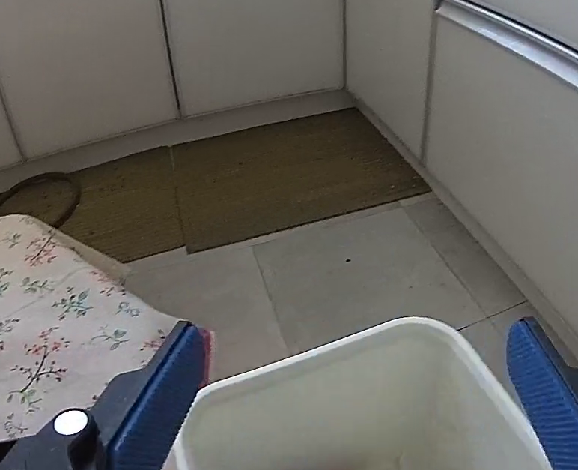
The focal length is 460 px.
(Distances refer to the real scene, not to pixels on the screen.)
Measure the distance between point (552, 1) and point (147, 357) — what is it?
51.7cm

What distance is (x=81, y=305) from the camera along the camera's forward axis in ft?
1.290

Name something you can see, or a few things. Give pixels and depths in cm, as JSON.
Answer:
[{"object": "white trash bin", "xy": [516, 432], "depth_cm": 26.3}]

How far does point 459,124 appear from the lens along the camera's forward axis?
25.36 inches

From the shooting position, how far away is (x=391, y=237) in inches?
31.37

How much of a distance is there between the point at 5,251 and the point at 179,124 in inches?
26.02

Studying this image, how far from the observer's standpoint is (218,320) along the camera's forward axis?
2.289 ft

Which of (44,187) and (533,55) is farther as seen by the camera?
(44,187)

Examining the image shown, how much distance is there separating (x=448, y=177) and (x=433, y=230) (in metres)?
0.117

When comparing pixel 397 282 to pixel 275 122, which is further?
pixel 275 122

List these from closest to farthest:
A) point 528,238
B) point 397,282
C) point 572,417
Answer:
point 572,417 → point 528,238 → point 397,282

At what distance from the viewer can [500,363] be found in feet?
1.909

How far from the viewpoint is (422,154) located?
2.583 feet

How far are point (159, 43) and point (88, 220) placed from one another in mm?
396

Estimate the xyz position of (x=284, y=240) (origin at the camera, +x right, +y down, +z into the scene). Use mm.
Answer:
(-7, 11, 815)

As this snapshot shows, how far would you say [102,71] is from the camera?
0.894m

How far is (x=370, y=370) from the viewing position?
0.348 metres

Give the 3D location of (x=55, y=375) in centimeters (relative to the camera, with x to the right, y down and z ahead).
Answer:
(-19.3, 11.4, 33.0)
